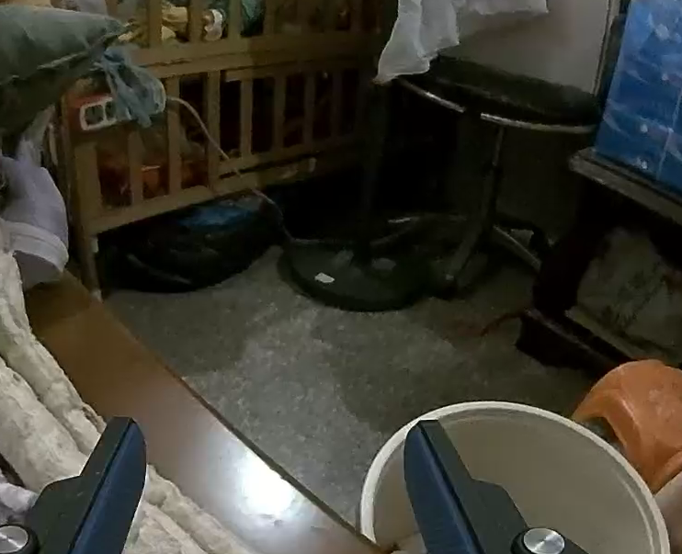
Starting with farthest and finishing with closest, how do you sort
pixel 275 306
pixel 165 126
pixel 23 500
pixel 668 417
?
pixel 275 306
pixel 165 126
pixel 668 417
pixel 23 500

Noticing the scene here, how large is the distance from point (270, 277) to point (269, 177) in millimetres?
232

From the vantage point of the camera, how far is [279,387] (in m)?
1.01

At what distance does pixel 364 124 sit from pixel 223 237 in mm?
466

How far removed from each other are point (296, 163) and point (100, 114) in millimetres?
532

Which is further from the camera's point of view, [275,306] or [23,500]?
[275,306]

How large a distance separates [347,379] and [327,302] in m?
0.24

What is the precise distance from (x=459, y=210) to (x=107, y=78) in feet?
3.29

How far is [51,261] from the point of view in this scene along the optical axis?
1.371 feet

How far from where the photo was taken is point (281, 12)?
1.10 meters

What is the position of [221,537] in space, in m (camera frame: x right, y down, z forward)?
(-0.054, 0.124, 0.245)

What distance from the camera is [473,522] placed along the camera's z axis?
3.39 inches

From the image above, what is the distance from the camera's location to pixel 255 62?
1.10 meters

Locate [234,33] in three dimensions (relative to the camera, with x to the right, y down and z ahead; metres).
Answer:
(-0.199, -0.483, 1.035)

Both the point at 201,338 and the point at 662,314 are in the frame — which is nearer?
the point at 662,314

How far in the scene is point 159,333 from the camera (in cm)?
108.9

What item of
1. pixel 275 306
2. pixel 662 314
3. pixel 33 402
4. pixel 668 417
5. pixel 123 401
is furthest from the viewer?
pixel 275 306

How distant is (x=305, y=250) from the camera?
1353mm

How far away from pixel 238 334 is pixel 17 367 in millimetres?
830

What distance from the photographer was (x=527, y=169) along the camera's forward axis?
1452 mm

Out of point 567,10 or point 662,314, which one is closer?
point 662,314

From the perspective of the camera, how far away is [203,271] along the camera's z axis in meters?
1.21

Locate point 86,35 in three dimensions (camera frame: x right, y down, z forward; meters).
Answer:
(-0.206, -0.205, 0.409)
